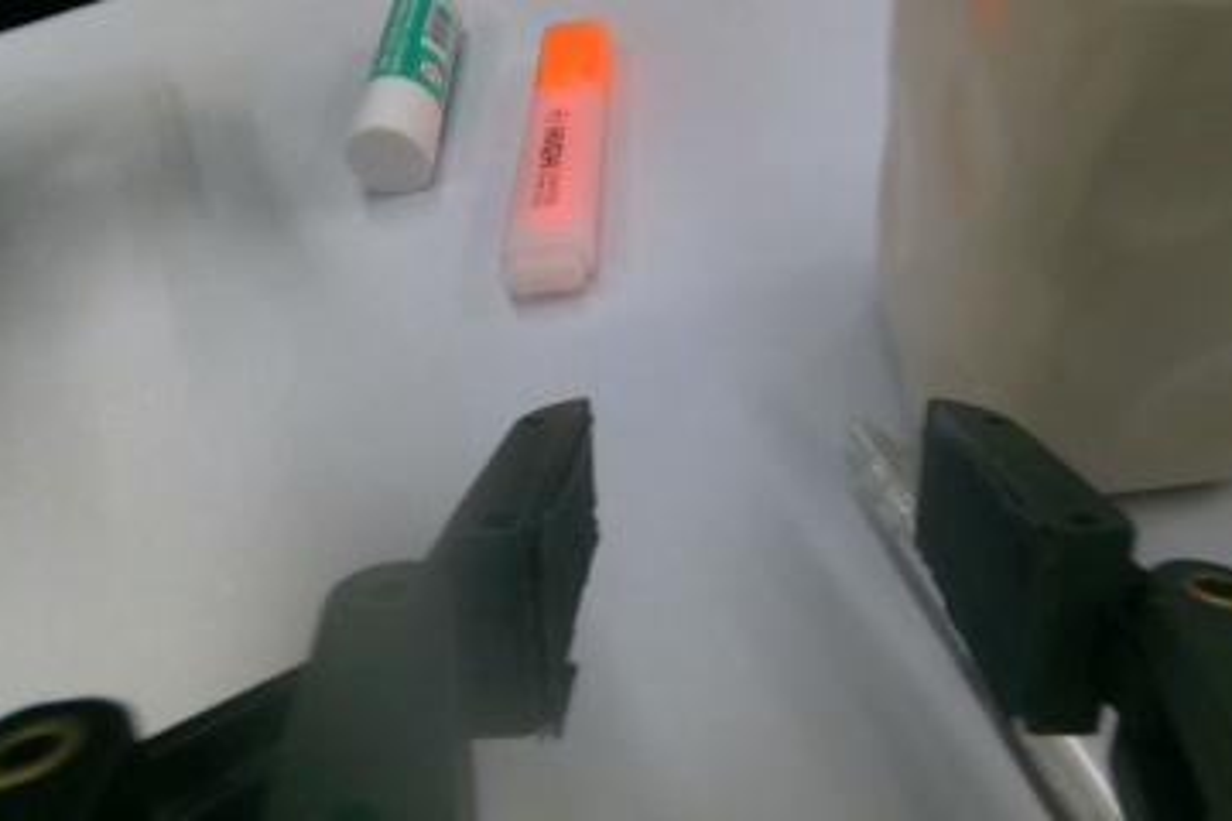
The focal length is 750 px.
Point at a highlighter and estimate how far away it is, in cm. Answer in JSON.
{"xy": [552, 234], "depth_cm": 19.7}
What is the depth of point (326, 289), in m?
0.22
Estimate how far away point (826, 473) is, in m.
0.16
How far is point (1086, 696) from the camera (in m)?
0.07
